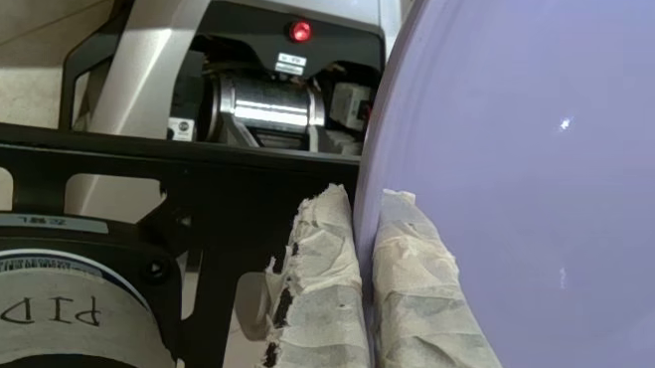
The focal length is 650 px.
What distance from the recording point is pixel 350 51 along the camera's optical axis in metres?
0.877

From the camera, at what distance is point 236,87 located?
86.1 cm

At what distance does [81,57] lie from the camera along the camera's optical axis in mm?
800

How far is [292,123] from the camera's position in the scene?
0.893m

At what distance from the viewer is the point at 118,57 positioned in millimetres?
799

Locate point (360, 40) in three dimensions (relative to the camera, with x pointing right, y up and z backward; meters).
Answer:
(0.042, 0.186, -0.873)

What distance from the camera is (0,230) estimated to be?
0.221 m

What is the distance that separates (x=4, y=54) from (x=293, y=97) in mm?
409

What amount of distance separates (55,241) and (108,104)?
614 mm

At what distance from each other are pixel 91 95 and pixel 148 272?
0.631 metres

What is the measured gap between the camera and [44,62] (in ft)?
3.033

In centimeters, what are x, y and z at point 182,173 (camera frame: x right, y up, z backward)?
(-5.8, 0.4, -25.7)

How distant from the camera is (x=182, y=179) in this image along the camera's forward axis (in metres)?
0.258

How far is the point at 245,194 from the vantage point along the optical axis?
0.886 ft

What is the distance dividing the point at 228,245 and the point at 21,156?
87 mm

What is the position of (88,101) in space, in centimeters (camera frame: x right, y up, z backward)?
(-30.0, 10.1, -81.3)
